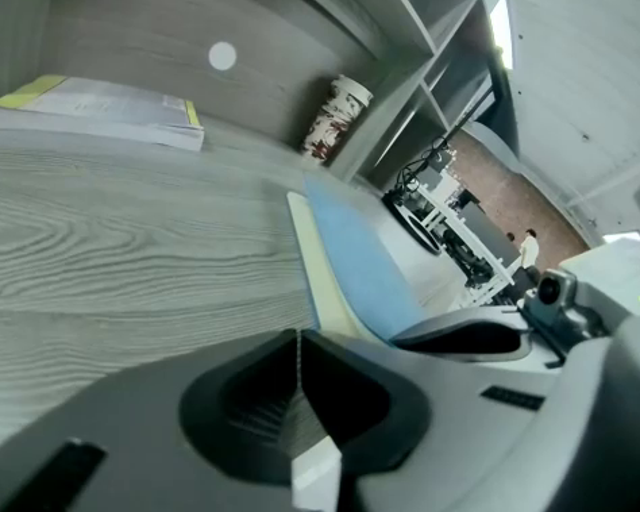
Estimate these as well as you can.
> The blue cover or the point at column 435, row 310: which one is nearer the camera? Reply in plain English.
Measured from the camera, the closer of the blue cover and the point at column 435, row 310 is the blue cover.
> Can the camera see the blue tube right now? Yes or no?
no
